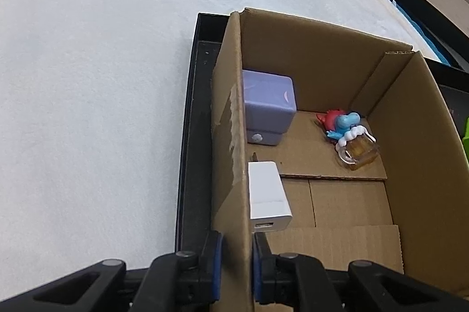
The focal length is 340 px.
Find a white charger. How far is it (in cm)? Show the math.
Pixel: (269, 204)
Endpoints: (268, 161), (271, 230)
Apparent span = sqrt((271 - 268)^2 + (230 - 161)^2) = 69 px
Physical span ≈ 4.9 cm
Distance from the camera = focal length * physical span / apparent span = 340 * 4.9 / 69 = 24.1 cm
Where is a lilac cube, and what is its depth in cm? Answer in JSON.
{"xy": [269, 102], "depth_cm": 23.7}
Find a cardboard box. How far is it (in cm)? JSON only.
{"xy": [407, 212], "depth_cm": 24.5}
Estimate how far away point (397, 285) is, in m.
0.076
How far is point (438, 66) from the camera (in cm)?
36.0
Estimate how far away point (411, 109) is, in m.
0.246
